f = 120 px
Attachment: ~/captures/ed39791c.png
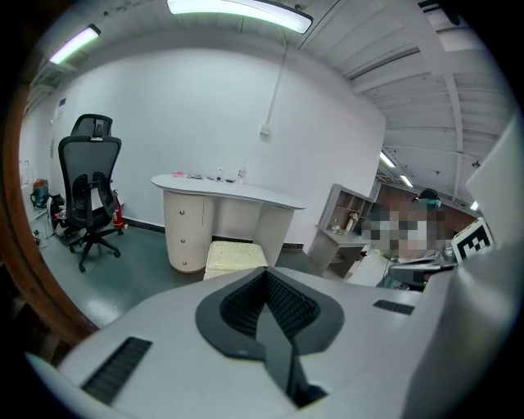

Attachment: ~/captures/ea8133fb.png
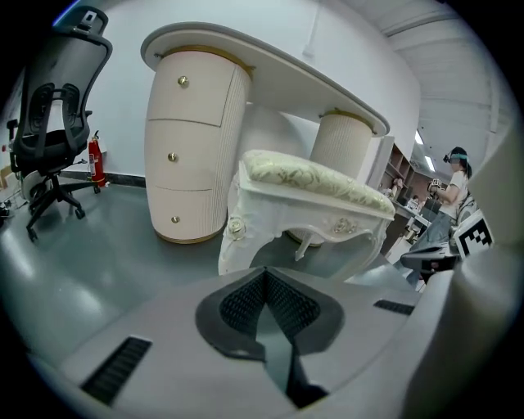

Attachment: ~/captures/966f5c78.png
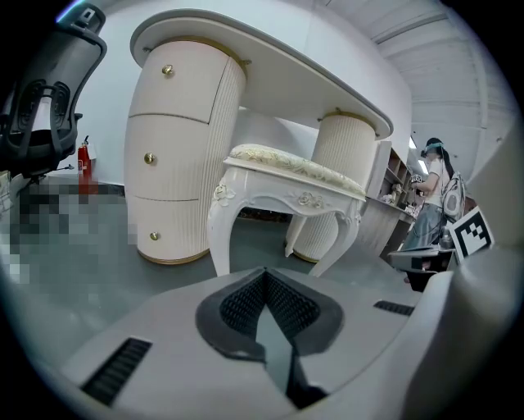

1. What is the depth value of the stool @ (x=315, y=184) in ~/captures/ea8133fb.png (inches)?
5.3
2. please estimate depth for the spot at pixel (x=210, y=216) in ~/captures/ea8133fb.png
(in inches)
19.5
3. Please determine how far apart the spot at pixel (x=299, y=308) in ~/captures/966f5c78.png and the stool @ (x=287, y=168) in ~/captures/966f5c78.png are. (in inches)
6.9
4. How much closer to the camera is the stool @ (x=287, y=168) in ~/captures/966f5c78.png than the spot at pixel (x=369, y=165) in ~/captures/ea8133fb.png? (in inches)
32.9
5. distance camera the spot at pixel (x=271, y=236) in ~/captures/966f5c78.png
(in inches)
30.0
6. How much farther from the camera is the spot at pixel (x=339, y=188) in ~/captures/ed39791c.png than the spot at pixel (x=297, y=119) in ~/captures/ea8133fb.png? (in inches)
24.7
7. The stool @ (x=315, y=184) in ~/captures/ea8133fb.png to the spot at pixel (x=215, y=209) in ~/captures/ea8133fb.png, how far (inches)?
18.0
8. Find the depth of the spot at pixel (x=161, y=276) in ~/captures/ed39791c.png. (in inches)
30.5
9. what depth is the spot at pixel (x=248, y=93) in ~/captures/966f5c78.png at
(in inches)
17.1
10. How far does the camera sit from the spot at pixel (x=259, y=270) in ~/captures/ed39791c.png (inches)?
4.0
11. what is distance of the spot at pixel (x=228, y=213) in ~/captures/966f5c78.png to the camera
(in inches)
7.4
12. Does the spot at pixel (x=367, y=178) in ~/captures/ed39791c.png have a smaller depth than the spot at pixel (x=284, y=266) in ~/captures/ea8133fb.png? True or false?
False
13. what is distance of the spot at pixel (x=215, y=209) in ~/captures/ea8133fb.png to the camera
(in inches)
19.9
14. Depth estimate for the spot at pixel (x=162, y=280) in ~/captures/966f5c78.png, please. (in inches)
12.5
